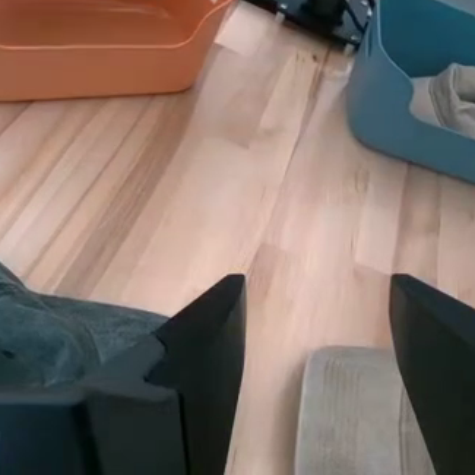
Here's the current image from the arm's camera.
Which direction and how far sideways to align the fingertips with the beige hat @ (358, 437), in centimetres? That's 4.6 centimetres right.
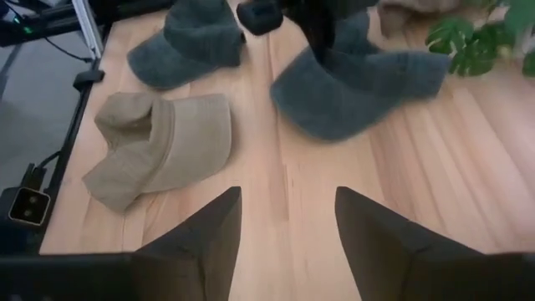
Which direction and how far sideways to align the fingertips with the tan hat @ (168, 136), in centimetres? That's 13.4 centimetres left.
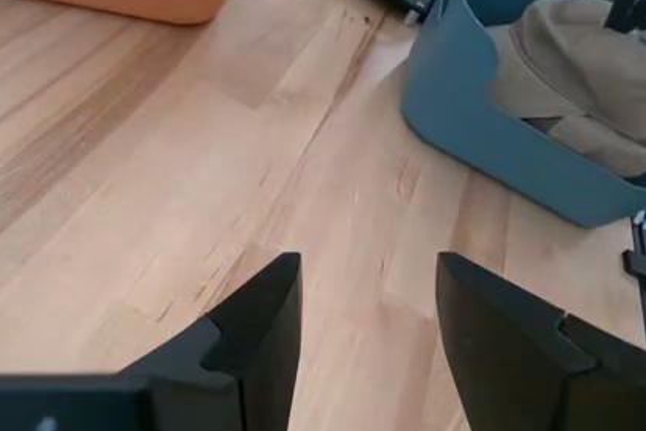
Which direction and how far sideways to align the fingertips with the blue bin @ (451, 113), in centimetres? That's 9.2 centimetres right.
